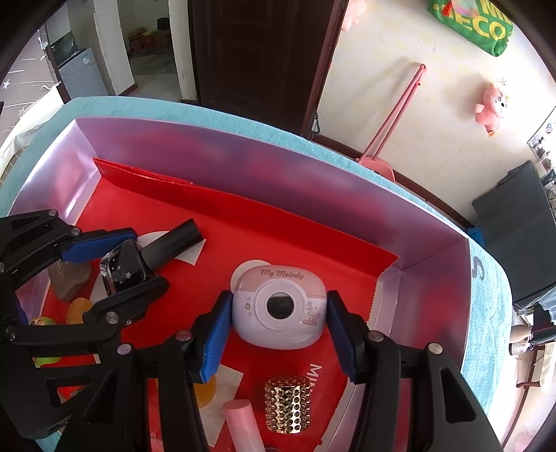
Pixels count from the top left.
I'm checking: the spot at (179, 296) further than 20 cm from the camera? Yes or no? no
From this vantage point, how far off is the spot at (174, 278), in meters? I'd say 0.126 m.
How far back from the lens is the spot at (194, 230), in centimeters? 12.2 cm, roughly.
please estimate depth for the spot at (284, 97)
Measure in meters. Around 0.707 m.
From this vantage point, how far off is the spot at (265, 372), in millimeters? The depth is 110 mm.
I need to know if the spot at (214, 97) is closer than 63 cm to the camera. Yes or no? no
